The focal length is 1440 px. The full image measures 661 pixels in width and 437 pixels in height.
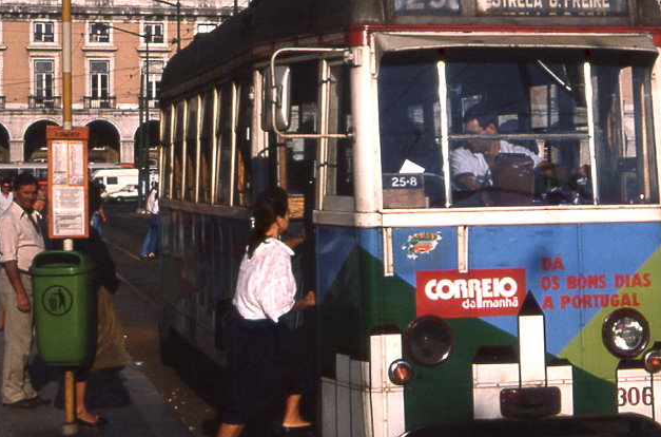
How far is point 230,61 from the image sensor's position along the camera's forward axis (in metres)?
10.5

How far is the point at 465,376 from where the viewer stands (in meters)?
7.62

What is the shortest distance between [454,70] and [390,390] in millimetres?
1748

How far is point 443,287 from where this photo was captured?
25.0ft

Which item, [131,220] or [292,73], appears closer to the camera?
[292,73]

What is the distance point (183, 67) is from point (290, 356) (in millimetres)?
5519

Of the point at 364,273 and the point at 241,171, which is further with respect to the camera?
the point at 241,171

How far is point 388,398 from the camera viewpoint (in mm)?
7548

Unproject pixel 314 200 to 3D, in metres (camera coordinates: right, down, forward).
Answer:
(-0.09, -0.11, 8.28)

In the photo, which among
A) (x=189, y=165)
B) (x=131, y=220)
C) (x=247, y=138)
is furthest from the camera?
(x=131, y=220)

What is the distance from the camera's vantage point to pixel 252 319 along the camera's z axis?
800 cm

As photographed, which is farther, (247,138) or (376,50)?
(247,138)

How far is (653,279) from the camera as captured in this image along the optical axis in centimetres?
788

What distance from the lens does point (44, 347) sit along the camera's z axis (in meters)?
9.82

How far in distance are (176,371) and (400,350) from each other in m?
6.71

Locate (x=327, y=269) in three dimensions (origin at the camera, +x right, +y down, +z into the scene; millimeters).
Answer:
(-17, 285, 8033)

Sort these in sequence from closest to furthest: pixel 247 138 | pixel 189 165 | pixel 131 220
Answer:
pixel 247 138 → pixel 189 165 → pixel 131 220

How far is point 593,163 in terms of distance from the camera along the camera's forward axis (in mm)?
7842

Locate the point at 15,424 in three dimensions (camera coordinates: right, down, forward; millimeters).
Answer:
(-2258, 1477, 10422)

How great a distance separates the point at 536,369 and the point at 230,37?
4.10m

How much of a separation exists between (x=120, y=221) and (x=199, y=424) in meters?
48.1

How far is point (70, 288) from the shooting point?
979 cm

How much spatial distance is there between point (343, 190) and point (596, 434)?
6.43 ft
